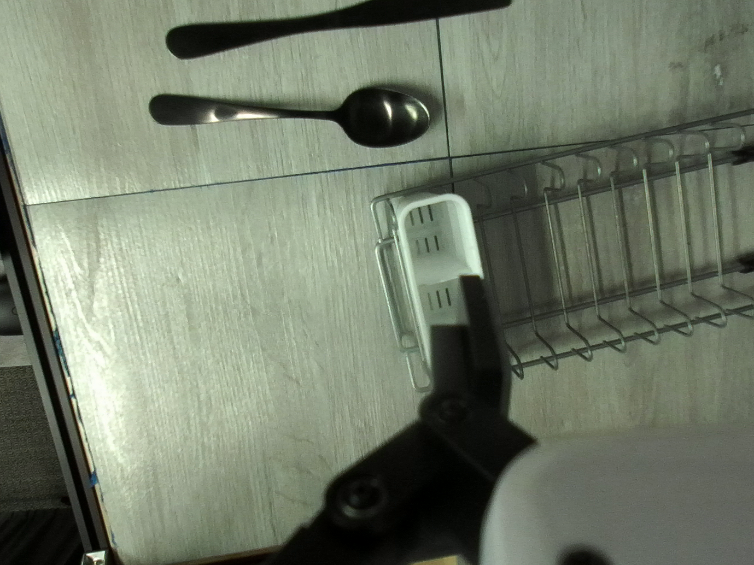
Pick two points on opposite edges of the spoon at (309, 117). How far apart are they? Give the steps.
Physical size: about 19.5 cm
Edge pixels: (153, 117), (429, 117)
Size in the image = 429 - 153 = 276 px
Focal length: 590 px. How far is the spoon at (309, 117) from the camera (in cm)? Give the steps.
Distance from the camera = focal length * physical size / size in the image = 590 * 19.5 / 276 = 41.7 cm
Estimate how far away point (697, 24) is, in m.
0.442
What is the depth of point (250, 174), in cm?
43.0
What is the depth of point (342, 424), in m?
0.485
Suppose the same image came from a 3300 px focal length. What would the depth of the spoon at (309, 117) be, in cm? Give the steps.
Distance from the camera = focal length * physical size / size in the image = 3300 * 19.5 / 276 = 233.2 cm
